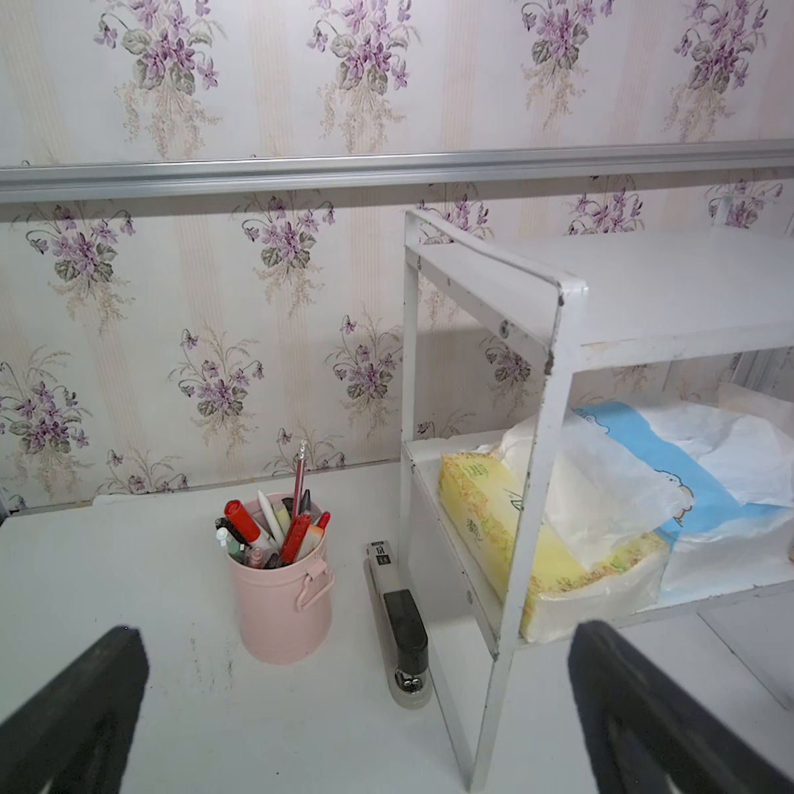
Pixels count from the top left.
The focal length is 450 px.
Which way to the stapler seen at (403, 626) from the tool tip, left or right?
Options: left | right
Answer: right
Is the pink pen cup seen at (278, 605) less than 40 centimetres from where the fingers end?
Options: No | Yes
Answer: Yes
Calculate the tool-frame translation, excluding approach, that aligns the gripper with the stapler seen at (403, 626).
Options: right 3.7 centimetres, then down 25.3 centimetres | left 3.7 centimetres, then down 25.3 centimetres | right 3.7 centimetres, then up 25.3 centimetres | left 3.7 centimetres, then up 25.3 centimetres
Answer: right 3.7 centimetres, then down 25.3 centimetres
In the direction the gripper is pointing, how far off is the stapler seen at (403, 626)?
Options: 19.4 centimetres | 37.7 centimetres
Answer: 19.4 centimetres
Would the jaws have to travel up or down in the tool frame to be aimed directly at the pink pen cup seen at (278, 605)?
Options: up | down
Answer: down
